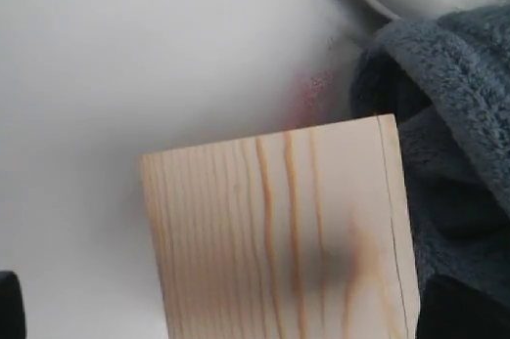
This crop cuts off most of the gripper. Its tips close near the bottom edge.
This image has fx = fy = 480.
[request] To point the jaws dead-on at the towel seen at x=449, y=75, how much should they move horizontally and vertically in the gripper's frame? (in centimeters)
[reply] It's 7.0 cm right and 5.7 cm up.
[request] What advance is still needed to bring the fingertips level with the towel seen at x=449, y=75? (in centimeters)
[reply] Looks like 5.0 cm.
